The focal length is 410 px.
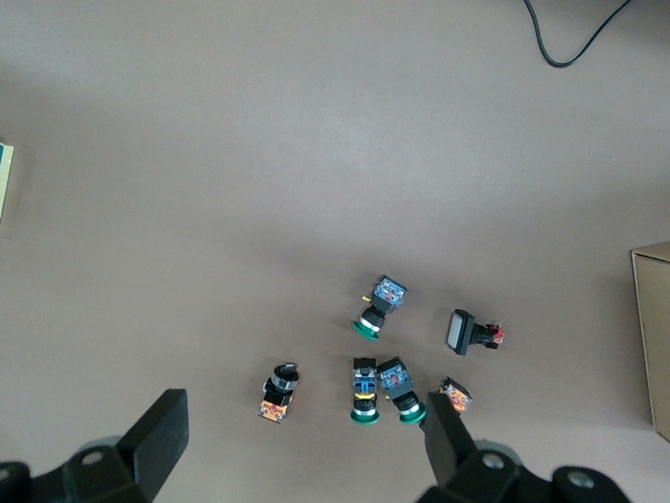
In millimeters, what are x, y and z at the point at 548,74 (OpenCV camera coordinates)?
(248, -210, 474)

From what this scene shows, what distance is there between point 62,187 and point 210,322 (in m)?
0.266

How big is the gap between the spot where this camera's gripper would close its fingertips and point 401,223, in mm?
369

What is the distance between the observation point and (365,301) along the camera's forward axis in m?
0.524

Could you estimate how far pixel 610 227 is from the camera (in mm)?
492

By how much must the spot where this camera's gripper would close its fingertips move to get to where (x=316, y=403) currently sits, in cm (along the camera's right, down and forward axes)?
(-1.8, 14.5, 38.6)

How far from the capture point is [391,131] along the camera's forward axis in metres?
0.494

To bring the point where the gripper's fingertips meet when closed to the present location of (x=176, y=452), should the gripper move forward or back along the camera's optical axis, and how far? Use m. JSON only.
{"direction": "back", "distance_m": 0.023}

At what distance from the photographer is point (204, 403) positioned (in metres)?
0.560

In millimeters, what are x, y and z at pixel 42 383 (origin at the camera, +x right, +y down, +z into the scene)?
(-422, 185, 573)

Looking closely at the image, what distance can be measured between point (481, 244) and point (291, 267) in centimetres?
24.1

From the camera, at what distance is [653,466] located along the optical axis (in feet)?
1.739

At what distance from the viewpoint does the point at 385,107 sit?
0.491 meters

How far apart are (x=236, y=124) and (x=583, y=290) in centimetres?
48.3

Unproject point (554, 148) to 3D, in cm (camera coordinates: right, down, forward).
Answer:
(26.1, -12.6, 48.4)

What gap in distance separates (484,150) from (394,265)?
17.8 cm

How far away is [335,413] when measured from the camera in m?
0.549

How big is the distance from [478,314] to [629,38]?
14.41 inches

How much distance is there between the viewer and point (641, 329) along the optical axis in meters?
0.502

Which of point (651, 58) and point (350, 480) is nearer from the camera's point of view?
point (651, 58)

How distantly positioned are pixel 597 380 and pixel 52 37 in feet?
2.691

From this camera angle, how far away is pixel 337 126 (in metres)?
0.498

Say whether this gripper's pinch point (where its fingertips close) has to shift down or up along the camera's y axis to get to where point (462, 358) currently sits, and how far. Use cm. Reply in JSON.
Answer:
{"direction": "down", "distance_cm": 7.8}

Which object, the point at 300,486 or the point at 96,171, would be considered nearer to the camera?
the point at 96,171
